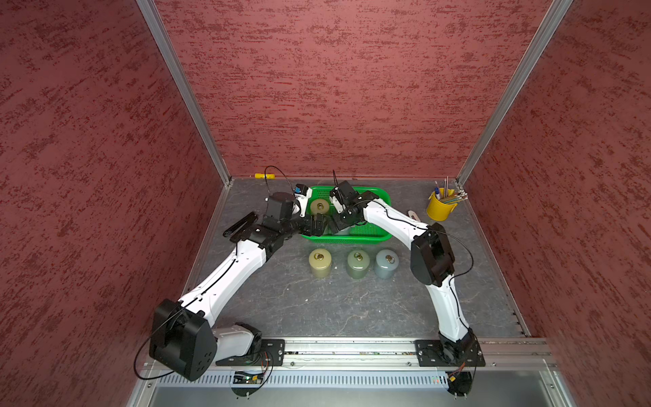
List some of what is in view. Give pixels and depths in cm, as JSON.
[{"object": "green tea canister", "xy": [358, 260], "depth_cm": 86.0}, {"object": "grey-blue tea canister", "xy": [387, 262], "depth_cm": 85.5}, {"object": "yellow pen cup", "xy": [438, 211], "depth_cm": 103.8}, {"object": "blue pen in cup", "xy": [437, 191], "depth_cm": 102.9}, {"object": "black tongs tool", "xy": [240, 226], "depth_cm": 102.6}, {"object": "aluminium front rail", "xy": [351, 355], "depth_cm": 76.8}]
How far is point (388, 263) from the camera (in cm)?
85.2
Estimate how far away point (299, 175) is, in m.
1.262
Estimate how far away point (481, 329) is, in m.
0.812
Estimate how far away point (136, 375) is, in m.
0.399
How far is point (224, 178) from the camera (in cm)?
123.8
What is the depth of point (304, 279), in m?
0.910
